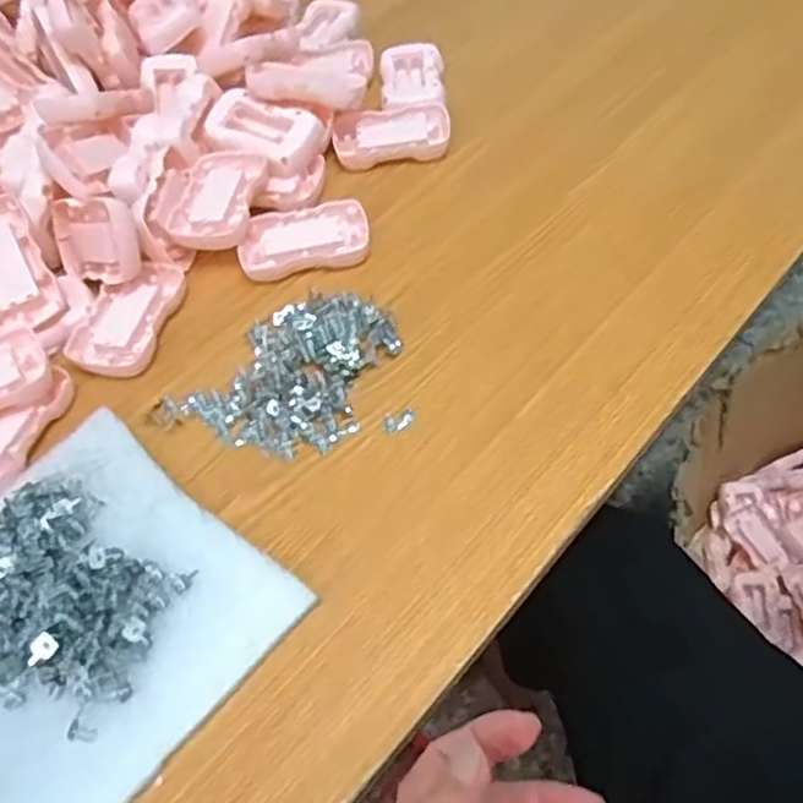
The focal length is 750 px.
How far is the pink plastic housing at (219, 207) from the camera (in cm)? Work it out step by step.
Endpoints: (171, 239), (265, 160)
Real size ≈ 8.6 cm
Size in pixels = sqrt((265 - 171)^2 + (239 - 160)^2) = 123 px
Depth = focal length * real size / size in pixels = 750 * 8.6 / 123 = 52.4 cm
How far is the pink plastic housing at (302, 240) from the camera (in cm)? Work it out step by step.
Endpoints: (236, 252), (369, 227)
Real size ≈ 9.3 cm
Size in pixels = sqrt((369 - 236)^2 + (252 - 227)^2) = 135 px
Depth = focal length * real size / size in pixels = 750 * 9.3 / 135 = 51.7 cm
